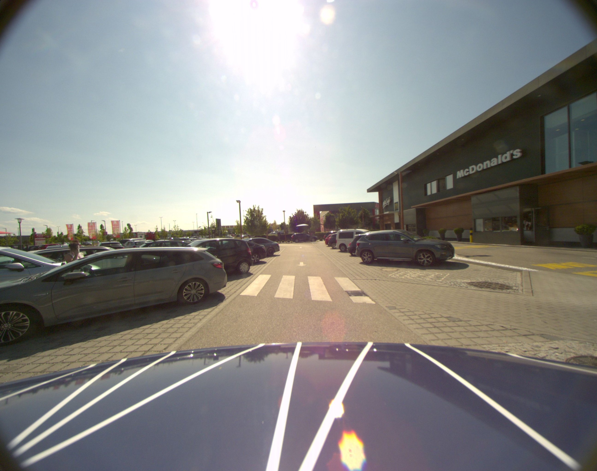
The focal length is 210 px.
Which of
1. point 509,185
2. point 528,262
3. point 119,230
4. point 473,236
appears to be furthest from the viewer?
point 119,230

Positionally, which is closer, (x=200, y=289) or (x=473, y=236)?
(x=200, y=289)

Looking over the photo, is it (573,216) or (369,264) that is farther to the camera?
(573,216)

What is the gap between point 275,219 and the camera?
74156 mm

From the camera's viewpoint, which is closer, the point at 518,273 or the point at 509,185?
the point at 518,273

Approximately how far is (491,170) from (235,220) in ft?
227

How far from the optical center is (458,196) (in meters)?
17.5

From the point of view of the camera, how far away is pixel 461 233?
18.6m

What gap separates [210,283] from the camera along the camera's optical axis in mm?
5346

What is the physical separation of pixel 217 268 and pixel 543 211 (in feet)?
61.4

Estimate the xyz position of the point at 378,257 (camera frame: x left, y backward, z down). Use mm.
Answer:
(-3829, -10125, 964)

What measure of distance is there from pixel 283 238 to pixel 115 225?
129ft

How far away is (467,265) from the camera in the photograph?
8824mm

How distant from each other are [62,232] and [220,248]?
70961mm

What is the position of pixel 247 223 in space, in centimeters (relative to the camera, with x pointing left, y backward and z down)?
(621, -2501, -173)

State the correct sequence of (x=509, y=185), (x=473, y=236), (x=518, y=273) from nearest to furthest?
(x=518, y=273) → (x=509, y=185) → (x=473, y=236)

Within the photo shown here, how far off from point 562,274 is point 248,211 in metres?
24.8

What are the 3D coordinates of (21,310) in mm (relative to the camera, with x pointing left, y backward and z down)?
(4273, -3225, 1111)

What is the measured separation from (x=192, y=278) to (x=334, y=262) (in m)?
8.98

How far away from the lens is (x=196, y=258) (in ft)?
17.6

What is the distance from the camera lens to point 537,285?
5544 mm

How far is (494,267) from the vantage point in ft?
26.4

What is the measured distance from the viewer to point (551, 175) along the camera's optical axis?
36.0 ft
